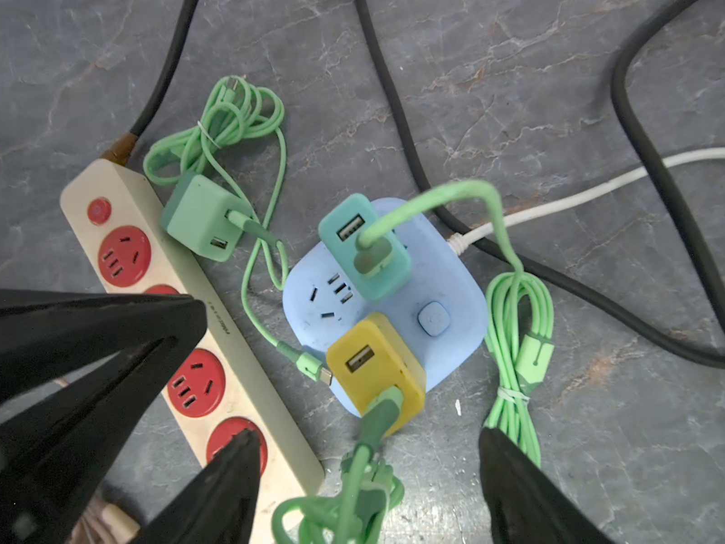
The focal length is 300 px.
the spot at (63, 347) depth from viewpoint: 7.3 centimeters.
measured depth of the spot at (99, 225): 20.3 centimeters.
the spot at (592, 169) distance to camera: 18.6 centimeters.
